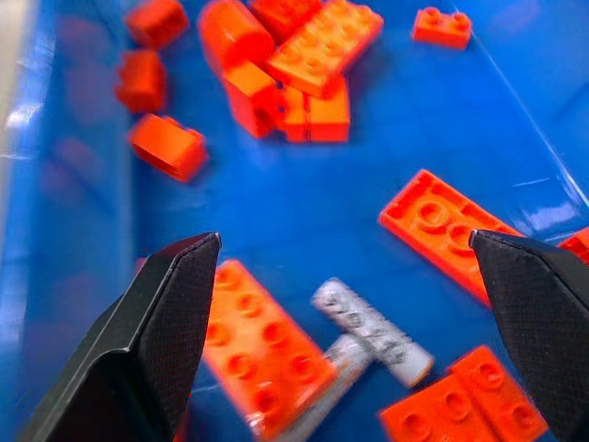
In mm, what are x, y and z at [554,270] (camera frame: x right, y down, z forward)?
(52, 10, 71)

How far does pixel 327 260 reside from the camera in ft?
0.506

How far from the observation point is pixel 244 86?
16.3cm

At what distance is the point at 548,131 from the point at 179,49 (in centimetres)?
20.7

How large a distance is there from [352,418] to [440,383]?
3.2cm

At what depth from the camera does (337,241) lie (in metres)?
0.158

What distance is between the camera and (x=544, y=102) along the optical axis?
18.0 centimetres

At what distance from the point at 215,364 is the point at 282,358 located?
0.022 meters

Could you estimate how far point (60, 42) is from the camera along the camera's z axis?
143mm

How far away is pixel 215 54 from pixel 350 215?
4.15 inches

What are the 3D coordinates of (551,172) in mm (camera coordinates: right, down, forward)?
(126, -23, 173)

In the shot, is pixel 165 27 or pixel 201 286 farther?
pixel 165 27

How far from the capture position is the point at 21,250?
95 millimetres

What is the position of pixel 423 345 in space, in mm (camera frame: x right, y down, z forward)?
(50, 47, 135)

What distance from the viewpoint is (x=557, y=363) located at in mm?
68

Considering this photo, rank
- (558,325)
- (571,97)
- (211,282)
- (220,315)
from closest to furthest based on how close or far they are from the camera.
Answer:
(558,325) < (211,282) < (220,315) < (571,97)

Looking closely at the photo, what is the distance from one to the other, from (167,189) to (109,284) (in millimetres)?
57

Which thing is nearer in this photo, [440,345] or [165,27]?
[440,345]

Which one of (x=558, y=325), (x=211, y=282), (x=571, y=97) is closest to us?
(x=558, y=325)

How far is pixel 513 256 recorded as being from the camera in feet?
0.272

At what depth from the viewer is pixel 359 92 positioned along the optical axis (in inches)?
7.81

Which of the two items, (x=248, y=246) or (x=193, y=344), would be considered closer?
(x=193, y=344)

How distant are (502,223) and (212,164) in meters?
0.131
